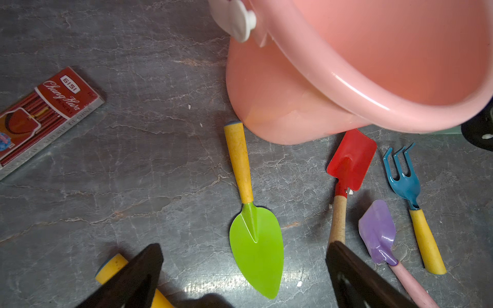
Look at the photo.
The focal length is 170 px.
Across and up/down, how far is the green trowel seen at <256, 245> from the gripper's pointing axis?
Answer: right 16mm, down 123mm
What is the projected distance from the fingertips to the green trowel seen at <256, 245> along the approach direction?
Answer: 94mm
